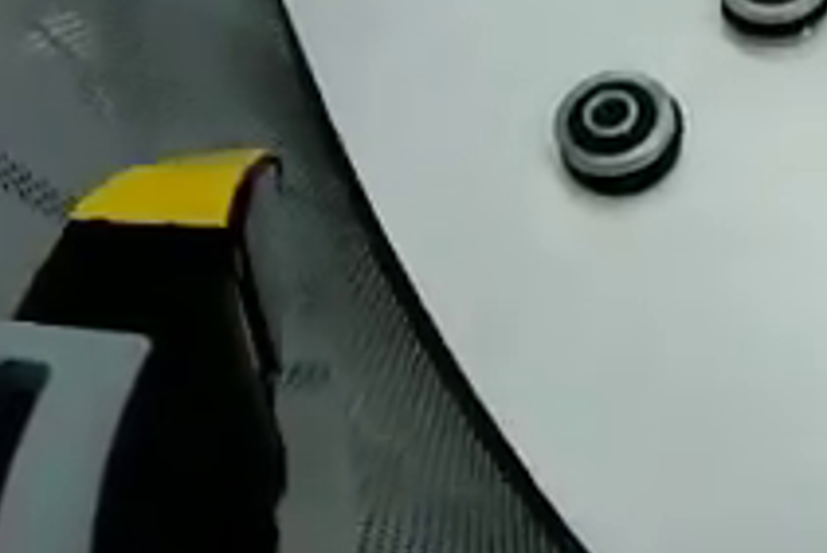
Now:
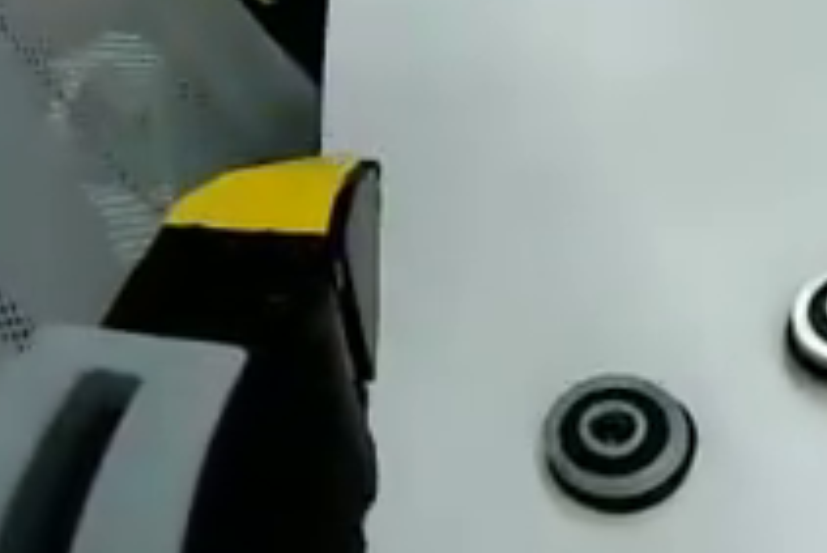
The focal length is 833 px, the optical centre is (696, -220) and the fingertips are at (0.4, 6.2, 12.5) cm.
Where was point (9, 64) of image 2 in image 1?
[8, 2]
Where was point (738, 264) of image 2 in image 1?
out of view
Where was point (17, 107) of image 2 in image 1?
[27, 36]
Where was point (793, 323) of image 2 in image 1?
out of view
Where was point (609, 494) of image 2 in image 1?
[618, 174]
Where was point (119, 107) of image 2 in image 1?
[109, 14]
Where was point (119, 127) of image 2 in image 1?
[114, 30]
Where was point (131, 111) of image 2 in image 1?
[120, 14]
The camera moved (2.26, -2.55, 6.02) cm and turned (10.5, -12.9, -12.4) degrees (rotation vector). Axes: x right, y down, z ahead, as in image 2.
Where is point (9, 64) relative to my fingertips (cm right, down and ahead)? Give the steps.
In image 1: (8, 2)
Lens distortion: too large to triangulate
Depth ≈ 19.8 cm
Right of the camera ≈ -23.3 cm
Down from the camera ≈ 9.6 cm
Offset = (right, down, depth) − fingertips = (-23.3, 9.6, 19.8) − (0.4, 6.2, 12.5) = (-23.7, 3.4, 7.3) cm
Would the fingertips close on that exact spot? no
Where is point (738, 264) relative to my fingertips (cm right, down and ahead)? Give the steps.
In image 1: out of view, so can't triangulate
Depth ≈ 25.9 cm
Right of the camera ≈ 1.5 cm
Down from the camera ≈ 17.1 cm
Offset = (right, down, depth) − fingertips = (1.5, 17.1, 25.9) − (0.4, 6.2, 12.5) = (1.1, 10.9, 13.4) cm
Would the fingertips close on that exact spot? no
